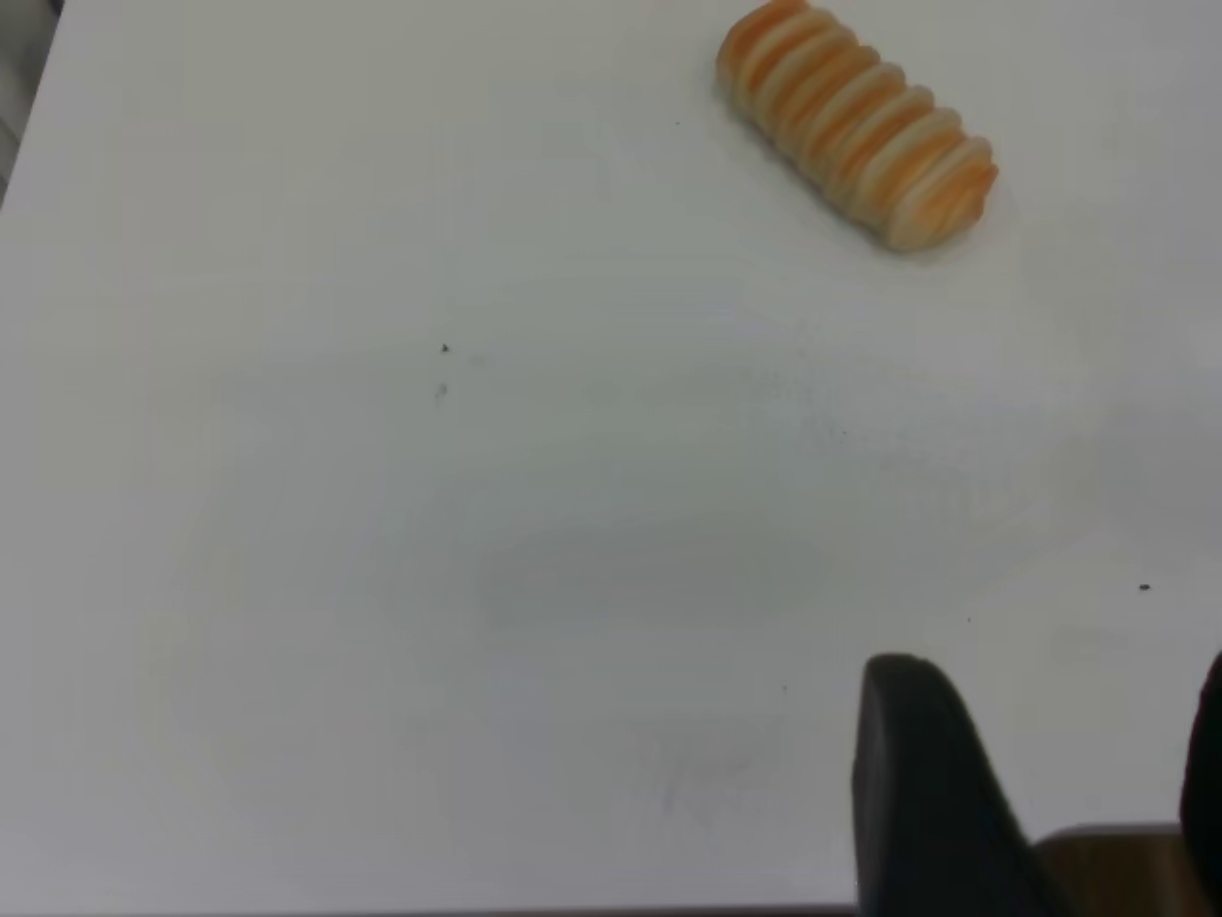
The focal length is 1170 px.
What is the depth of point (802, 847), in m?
0.407
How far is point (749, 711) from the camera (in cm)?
42.9
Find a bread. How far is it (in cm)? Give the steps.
Position in the image: (892, 157)
Edge pixels: (810, 178), (900, 69)
Size in the image = √((900 − 810)² + (178 − 69)²) = 141 px
Physical size ≈ 6.0 cm
Depth = focal length × physical size / size in the image = 1170 × 6.0 / 141 = 49.8 cm
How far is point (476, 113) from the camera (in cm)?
56.3
